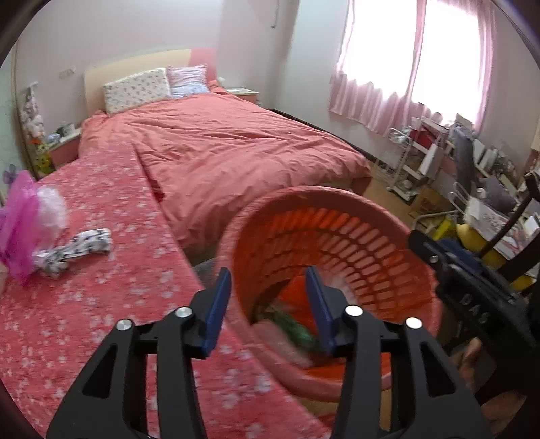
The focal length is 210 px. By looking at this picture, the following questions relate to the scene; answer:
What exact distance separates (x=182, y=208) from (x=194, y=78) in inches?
76.35

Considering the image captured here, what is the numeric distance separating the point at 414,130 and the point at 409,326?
188.9 centimetres

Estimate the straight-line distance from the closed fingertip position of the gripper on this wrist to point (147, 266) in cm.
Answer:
11.8

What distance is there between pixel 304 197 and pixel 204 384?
25.3cm

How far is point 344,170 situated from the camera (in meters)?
0.96

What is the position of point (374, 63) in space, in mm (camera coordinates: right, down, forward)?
(1126, -1677, 1524)

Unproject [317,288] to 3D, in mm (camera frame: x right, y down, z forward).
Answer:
(23, 32, 96)

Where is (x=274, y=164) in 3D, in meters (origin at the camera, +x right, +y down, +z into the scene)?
(0.020, -0.213, 0.772)

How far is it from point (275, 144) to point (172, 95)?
1456 millimetres

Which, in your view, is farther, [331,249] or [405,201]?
[405,201]

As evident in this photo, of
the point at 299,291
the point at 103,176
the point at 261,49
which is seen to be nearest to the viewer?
the point at 103,176

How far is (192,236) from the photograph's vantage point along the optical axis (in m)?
0.56

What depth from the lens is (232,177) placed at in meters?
0.68

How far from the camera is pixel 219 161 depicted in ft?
2.55

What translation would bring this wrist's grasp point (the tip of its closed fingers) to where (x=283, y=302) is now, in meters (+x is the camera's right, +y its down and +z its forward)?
(0.026, 0.107, 0.212)

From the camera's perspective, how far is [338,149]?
1.03 m

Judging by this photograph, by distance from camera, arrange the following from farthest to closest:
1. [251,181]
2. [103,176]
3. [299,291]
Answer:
[251,181], [299,291], [103,176]

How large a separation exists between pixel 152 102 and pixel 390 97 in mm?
2331

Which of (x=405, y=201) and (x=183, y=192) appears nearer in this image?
(x=183, y=192)

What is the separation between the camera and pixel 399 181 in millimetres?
1704

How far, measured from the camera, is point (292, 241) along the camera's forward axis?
0.35 m

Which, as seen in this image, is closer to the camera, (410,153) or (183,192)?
(183,192)

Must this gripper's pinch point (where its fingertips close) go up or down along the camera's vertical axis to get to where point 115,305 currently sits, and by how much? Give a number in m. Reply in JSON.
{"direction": "down", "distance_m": 0.037}

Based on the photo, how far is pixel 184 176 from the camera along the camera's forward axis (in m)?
0.67

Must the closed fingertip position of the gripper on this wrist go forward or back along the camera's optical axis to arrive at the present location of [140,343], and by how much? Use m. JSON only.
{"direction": "back", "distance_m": 0.071}

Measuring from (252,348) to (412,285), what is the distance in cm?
23.3

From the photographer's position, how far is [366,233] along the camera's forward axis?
0.31 meters
